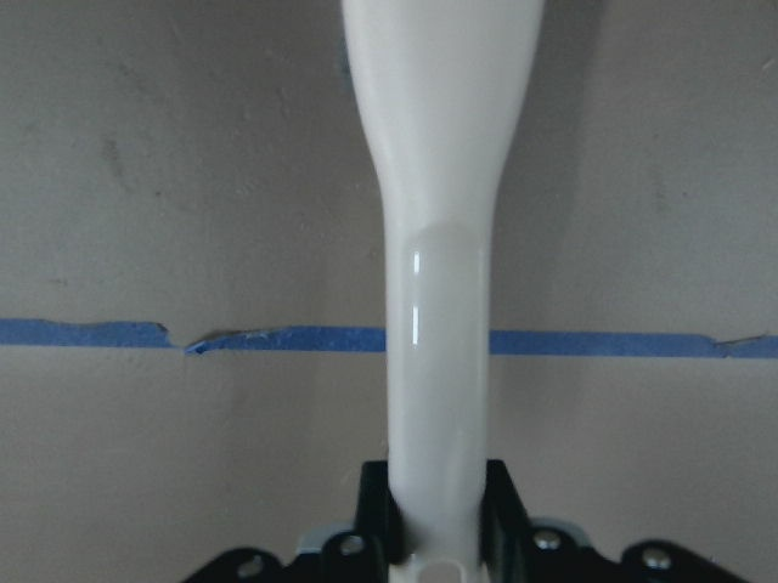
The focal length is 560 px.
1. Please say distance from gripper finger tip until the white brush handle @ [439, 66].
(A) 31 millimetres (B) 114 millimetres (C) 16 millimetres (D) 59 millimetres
B
